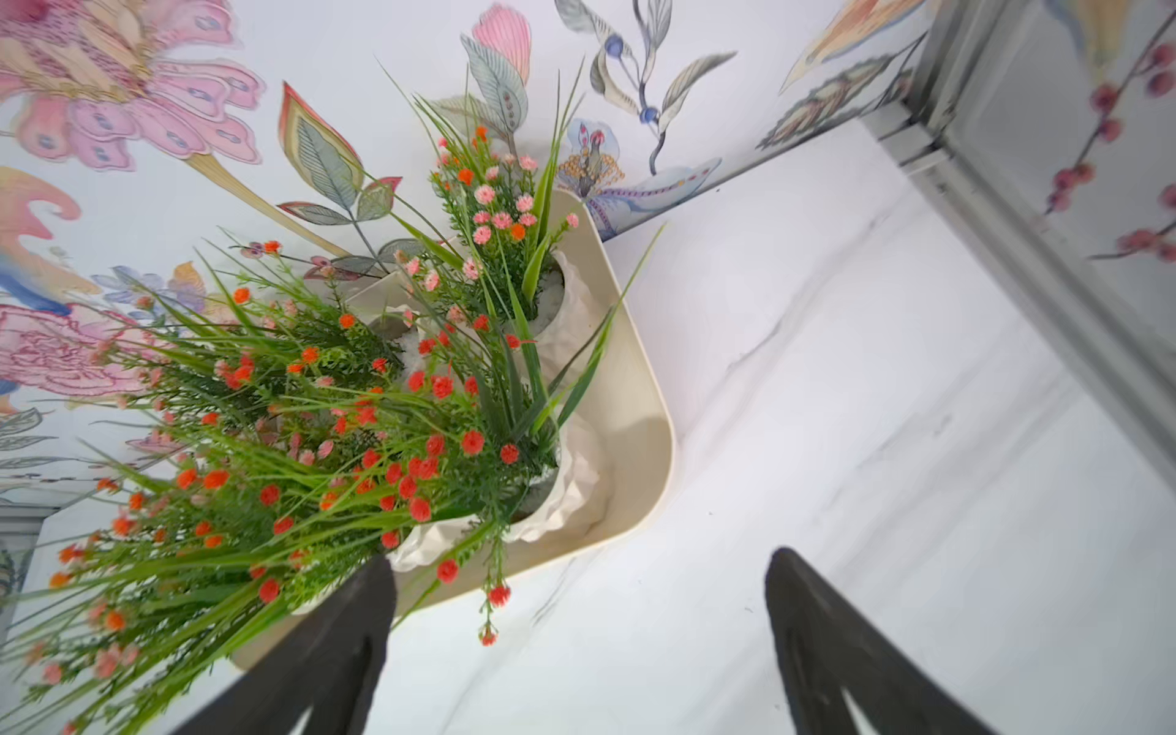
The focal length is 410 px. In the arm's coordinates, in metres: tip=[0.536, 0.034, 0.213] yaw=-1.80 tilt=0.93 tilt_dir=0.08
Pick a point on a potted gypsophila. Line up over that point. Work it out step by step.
Potted gypsophila: at (369, 455)
Spot straight below the gripper: (691, 558)
Gap right in the picture ~ -0.150 m
Gap up in the picture ~ 0.048 m
Picture right, in the arm's axes = (cos(yaw), sin(yaw)) = (cos(-1.80), sin(-1.80)) = (-0.227, -0.974)
Picture up, in the arm's axes = (-sin(yaw), cos(yaw)) = (0.974, -0.227)
Move = gap right * picture right + gap up * picture up = -0.150 * (-0.227, -0.974) + 0.048 * (0.974, -0.227) = (0.081, 0.135) m
Goal = tip + move = (0.536, 0.034) + (0.081, 0.135) = (0.617, 0.169) m
Length of the move = sqrt(0.081**2 + 0.135**2) = 0.157 m
Already lined up (within 0.02 m)? 0.157 >= 0.02, so no
